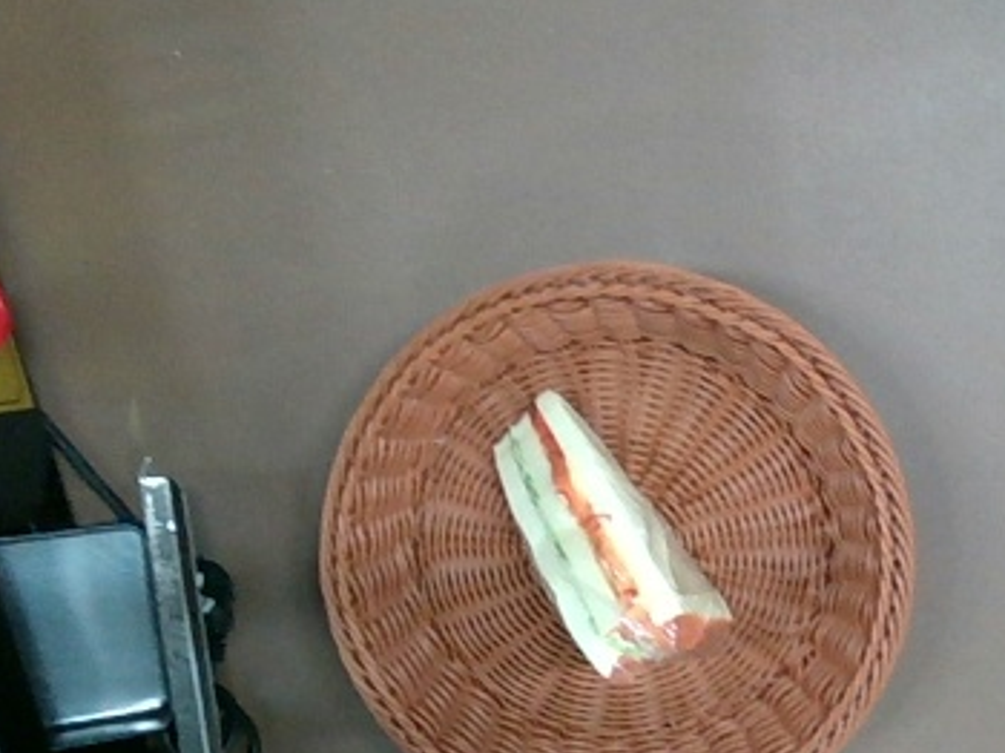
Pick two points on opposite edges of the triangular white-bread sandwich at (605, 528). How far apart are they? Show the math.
Actual span ≈ 5.8 cm
Edges: (543, 576), (644, 500)
Span in the image = √((644 − 543)² + (576 − 500)²) = 126 px
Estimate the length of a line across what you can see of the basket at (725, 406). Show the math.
Actual span ≈ 29.1 cm
Edges: (323, 551), (911, 551)
Span in the image = 911 − 323 = 588 px
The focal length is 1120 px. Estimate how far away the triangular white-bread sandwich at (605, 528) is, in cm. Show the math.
Depth = focal length × actual span / span in the image = 1120 × 5.8 / 126 = 51.6 cm
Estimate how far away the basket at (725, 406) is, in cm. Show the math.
Depth = focal length × actual span / span in the image = 1120 × 29.1 / 588 = 55.4 cm
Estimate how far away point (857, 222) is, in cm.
56.9
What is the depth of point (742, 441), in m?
0.580
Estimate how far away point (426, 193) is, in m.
0.573
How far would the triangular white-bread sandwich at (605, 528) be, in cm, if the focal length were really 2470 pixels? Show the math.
Depth = focal length × actual span / span in the image = 2470 × 5.8 / 126 = 113.7 cm
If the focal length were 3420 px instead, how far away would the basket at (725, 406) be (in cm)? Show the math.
Depth = focal length × actual span / span in the image = 3420 × 29.1 / 588 = 169.3 cm
